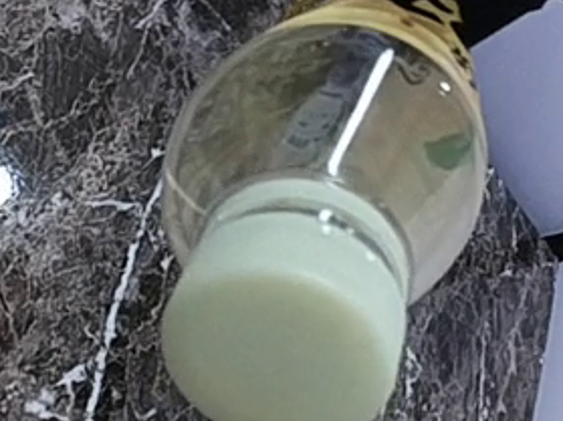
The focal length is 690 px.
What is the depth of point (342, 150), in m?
0.096
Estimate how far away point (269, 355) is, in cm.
7.4
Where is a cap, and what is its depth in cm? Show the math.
Pixel: (283, 329)
Edges: (187, 269), (400, 354)
Size in pixels = sqrt((400 - 187)^2 + (354 - 269)^2) = 229 px
Actual size ≈ 2.6 cm
Distance from the camera = focal length * actual size / size in pixels = 690 * 2.6 / 229 = 7.8 cm
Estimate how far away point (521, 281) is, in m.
0.774
